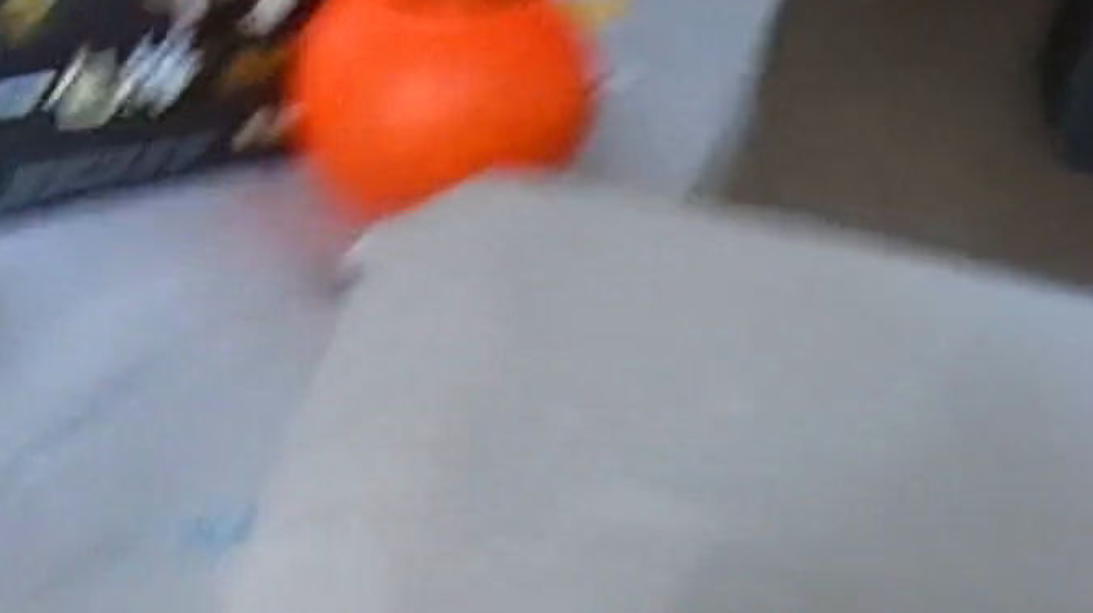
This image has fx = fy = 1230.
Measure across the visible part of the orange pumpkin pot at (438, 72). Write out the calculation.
Actual span ≈ 14.2 cm
Edge pixels: (295, 107), (578, 30)
Span in pixels = √((578 − 295)² + (107 − 30)²) = 293 px
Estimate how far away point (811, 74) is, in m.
2.007
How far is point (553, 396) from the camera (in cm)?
33.2
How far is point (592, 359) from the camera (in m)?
0.350
